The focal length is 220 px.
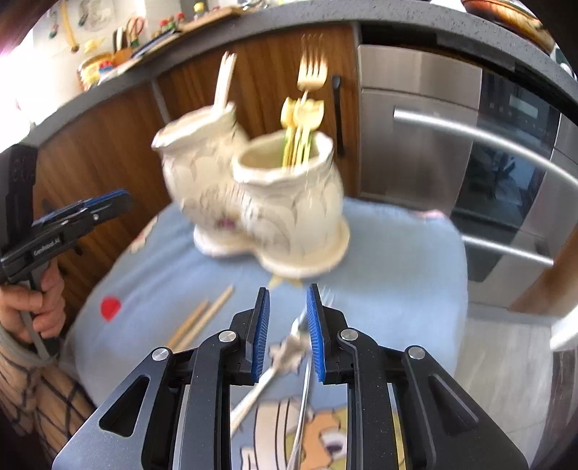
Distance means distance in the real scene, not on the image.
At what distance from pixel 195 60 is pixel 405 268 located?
1.704 feet

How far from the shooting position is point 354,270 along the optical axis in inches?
8.50

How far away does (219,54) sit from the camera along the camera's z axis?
301mm

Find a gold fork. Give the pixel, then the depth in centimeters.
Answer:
[311, 72], 16.2 centimeters

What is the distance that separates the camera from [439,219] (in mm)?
252

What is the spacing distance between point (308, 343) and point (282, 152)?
0.170 meters

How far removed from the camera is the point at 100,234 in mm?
369

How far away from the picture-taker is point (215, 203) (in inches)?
7.23

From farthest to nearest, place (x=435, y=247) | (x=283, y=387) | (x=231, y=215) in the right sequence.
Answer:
(x=435, y=247)
(x=231, y=215)
(x=283, y=387)

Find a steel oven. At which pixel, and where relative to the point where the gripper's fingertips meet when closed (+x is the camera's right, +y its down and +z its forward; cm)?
(470, 151), offset (30.5, -18.4, 13.3)

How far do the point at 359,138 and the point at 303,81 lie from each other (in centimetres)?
21.9

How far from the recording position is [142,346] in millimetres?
182

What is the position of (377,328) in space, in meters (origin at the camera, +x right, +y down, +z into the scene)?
(0.076, 0.077, 0.171)

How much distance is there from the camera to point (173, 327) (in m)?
0.198

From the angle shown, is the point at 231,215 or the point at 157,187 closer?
the point at 231,215

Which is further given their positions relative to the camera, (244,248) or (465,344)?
(465,344)

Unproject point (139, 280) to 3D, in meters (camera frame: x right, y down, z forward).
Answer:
(-0.200, 0.055, 0.244)

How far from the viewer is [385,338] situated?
0.535ft

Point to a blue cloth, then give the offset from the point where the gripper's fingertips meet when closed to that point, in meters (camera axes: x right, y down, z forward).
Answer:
(397, 260), offset (0.112, -0.014, 0.084)

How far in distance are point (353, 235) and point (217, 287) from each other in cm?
16.1
